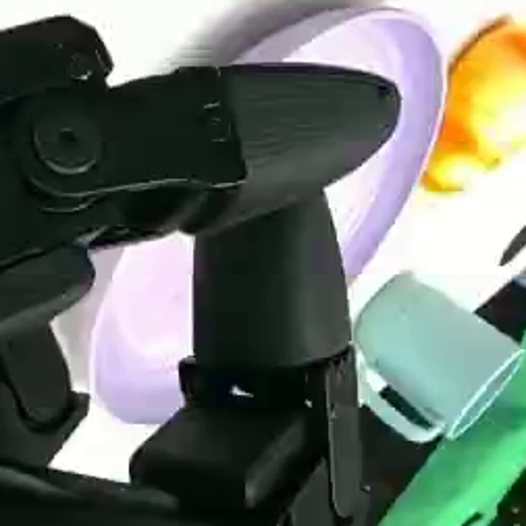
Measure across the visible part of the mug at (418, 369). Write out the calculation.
Physical span ≈ 9.0 cm
Opposite edges: (383, 419), (461, 309)
Span in the image = √((461 - 383)² + (419 - 309)²) = 135 px
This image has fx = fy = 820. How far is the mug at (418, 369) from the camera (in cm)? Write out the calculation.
Depth = focal length × physical span / span in the image = 820 × 9.0 / 135 = 54.7 cm
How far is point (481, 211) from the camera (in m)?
0.598
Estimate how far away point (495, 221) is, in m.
0.645
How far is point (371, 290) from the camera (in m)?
0.533
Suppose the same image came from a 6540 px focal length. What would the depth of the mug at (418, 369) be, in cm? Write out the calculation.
Depth = focal length × physical span / span in the image = 6540 × 9.0 / 135 = 436.0 cm
